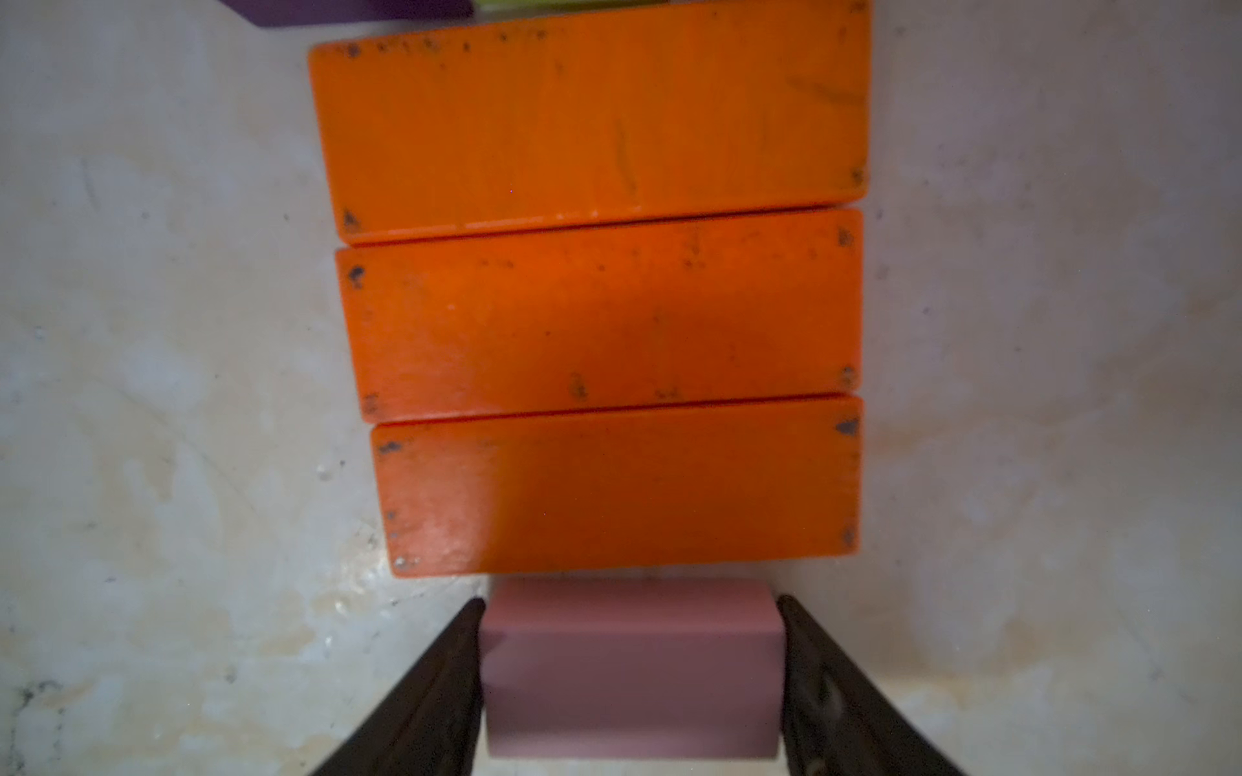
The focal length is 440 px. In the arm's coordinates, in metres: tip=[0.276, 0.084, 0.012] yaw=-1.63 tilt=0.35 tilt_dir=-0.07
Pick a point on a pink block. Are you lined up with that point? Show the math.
Pink block: pixel (627, 669)
Where the gripper would land: (624, 631)
Gap right in the image ≈ 0.001 m
Gap up in the image ≈ 0.001 m
Image right, in the arm's axes = (cos(yaw), sin(yaw)) = (cos(-1.63), sin(-1.63)) = (-0.059, -0.998)
Image up, in the arm's axes = (-sin(yaw), cos(yaw)) = (0.998, -0.059)
Move = gap right × image right + gap up × image up = 0.001 × (-0.059, -0.998) + 0.001 × (0.998, -0.059) = (0.001, -0.001) m
Target = tip + move = (0.276, 0.084) + (0.001, -0.001) = (0.277, 0.083) m
Distance to move = √(0.001² + (-0.001)²) = 0.001 m
Lined up (within 0.02 m)? 0.001 < 0.02, so yes
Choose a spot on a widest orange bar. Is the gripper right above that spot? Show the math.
Widest orange bar: pixel (662, 111)
Where the gripper would land: (624, 631)
Gap right in the image ≈ 0.005 m
Gap up in the image ≈ 0.094 m
Image right, in the arm's axes = (cos(yaw), sin(yaw)) = (cos(-1.63), sin(-1.63)) = (-0.059, -0.998)
Image up, in the arm's axes = (-sin(yaw), cos(yaw)) = (0.998, -0.059)
Move = gap right × image right + gap up × image up = 0.005 × (-0.059, -0.998) + 0.094 × (0.998, -0.059) = (0.094, -0.011) m
Target = tip + move = (0.276, 0.084) + (0.094, -0.011) = (0.370, 0.073) m
Distance to move = √(0.094² + (-0.011)²) = 0.095 m
Lined up (within 0.02 m)? 0.095 ≥ 0.02, so no
